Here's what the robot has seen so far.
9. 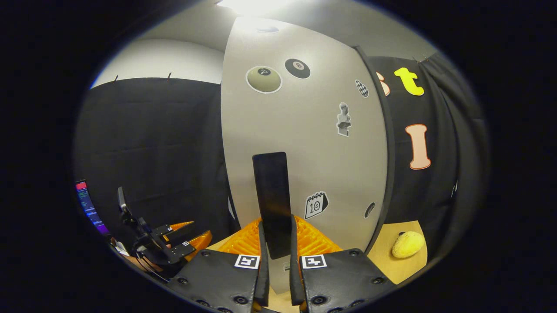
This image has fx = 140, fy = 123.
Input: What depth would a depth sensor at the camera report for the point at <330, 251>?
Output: ~7.7 cm
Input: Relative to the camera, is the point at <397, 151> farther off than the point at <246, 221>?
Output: yes
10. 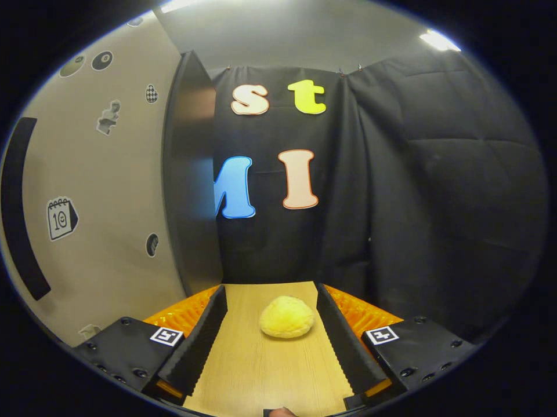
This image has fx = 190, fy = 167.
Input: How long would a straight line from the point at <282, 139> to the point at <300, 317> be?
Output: ~79.3 cm
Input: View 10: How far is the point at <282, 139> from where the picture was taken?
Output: ~80.0 cm
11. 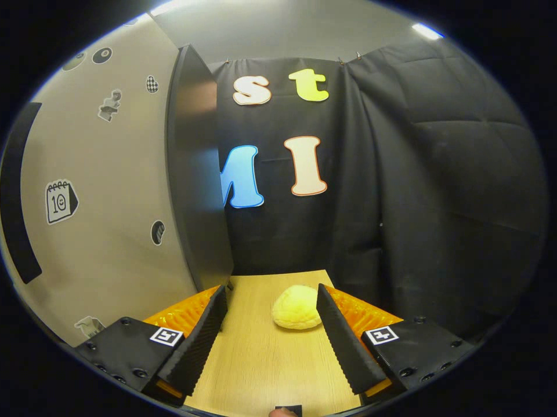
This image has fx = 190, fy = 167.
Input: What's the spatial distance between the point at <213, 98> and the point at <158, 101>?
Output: ~38.2 cm
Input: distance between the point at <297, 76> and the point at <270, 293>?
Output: ~119.1 cm
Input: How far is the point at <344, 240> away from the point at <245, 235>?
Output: ~46.1 cm
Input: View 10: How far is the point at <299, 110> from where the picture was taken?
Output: ~81.6 cm
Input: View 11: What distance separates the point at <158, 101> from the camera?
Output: ~23.0 cm
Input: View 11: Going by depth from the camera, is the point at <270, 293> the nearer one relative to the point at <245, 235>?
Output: yes
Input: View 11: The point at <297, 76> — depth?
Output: ~76.8 cm
